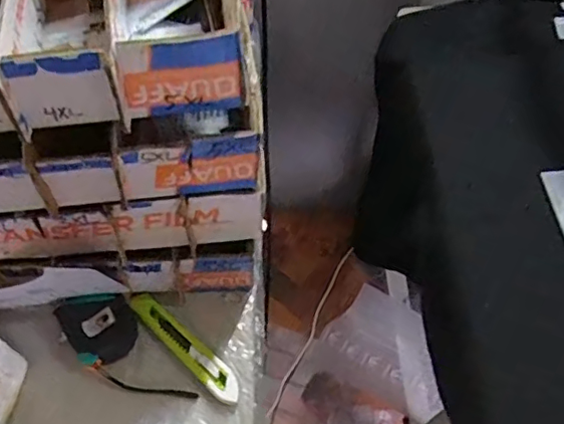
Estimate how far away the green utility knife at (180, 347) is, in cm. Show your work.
Opposite edges: (133, 294), (238, 400)
Physical size parallel to the image plane ≈ 16.0 cm
Size in the image = √((238 − 133)² + (400 − 294)²) = 149 px
Focal length ≈ 570 px
Distance from the camera = focal length × physical size ÷ size in the image = 570 × 16.0 ÷ 149 = 61.2 cm
